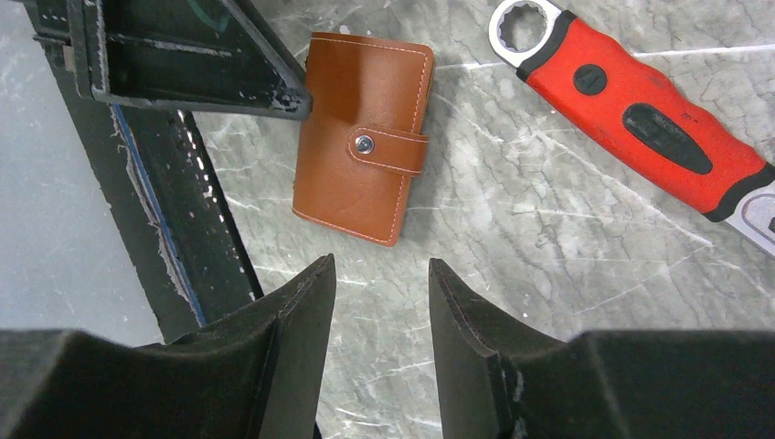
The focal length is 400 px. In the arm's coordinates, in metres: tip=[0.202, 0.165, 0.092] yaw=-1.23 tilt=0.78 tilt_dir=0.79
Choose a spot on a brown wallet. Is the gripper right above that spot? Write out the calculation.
Brown wallet: pixel (362, 141)
Going straight down, the gripper lands at: (444, 225)
Gap right in the picture ≈ -0.035 m
Gap up in the picture ≈ 0.047 m
Picture right, in the arm's axes = (cos(yaw), sin(yaw)) = (cos(-1.23), sin(-1.23)) = (0.334, -0.942)
Picture up, in the arm's axes = (-sin(yaw), cos(yaw)) = (0.942, 0.334)
Move = gap right · picture right + gap up · picture up = -0.035 · (0.334, -0.942) + 0.047 · (0.942, 0.334) = (0.033, 0.049) m
New position = tip + move = (0.202, 0.165) + (0.033, 0.049) = (0.235, 0.214) m
Length of the move = √(0.033² + 0.049²) = 0.059 m
Lined up (within 0.02 m)? 0.059 ≥ 0.02, so no
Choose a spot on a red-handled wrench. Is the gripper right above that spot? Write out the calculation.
Red-handled wrench: pixel (617, 98)
Going straight down, the gripper lands at: (444, 225)
Gap right in the picture ≈ 0.081 m
Gap up in the picture ≈ 0.066 m
Picture right, in the arm's axes = (cos(yaw), sin(yaw)) = (cos(-1.23), sin(-1.23)) = (0.334, -0.942)
Picture up, in the arm's axes = (-sin(yaw), cos(yaw)) = (0.942, 0.334)
Move = gap right · picture right + gap up · picture up = 0.081 · (0.334, -0.942) + 0.066 · (0.942, 0.334) = (0.089, -0.054) m
New position = tip + move = (0.202, 0.165) + (0.089, -0.054) = (0.291, 0.111) m
Length of the move = √(0.089² + (-0.054)²) = 0.104 m
Lined up (within 0.02 m)? 0.104 ≥ 0.02, so no
